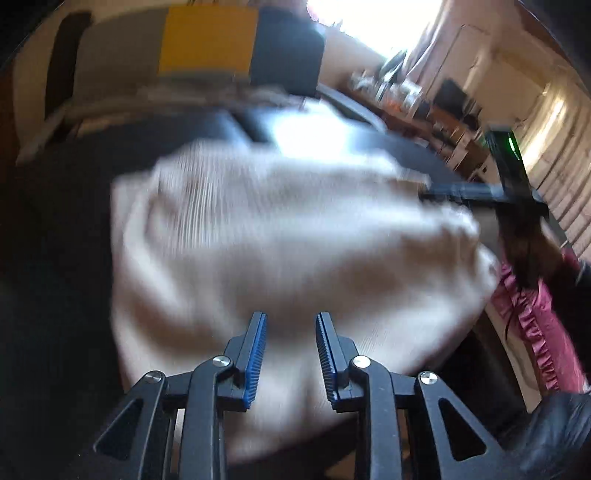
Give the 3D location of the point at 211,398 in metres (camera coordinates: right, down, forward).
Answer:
(-0.025, 0.045, 0.057)

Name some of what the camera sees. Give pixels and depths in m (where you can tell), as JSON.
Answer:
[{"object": "black table", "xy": [63, 229]}, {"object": "cream ribbed knit garment", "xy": [281, 236]}, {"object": "cluttered shelf", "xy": [414, 96], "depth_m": 1.212}]

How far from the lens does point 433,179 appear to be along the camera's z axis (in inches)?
22.65

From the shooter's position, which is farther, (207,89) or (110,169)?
(207,89)

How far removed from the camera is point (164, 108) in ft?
1.90

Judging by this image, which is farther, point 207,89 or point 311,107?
point 311,107

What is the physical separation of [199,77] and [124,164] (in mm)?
706

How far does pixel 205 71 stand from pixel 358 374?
1077 mm

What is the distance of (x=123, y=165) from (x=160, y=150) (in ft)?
0.25

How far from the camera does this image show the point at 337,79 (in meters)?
1.23

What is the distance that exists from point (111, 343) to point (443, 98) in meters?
2.93

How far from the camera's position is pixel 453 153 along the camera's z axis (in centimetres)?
157.7

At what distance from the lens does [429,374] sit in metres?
0.06

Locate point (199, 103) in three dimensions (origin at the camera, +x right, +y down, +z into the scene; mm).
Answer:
(-350, -563, 657)

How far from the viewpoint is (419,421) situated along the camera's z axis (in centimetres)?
5.1

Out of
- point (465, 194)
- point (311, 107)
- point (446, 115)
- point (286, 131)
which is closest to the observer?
point (465, 194)

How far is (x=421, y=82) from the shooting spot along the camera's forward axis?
1231 mm

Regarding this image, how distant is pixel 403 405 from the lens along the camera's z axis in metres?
0.06
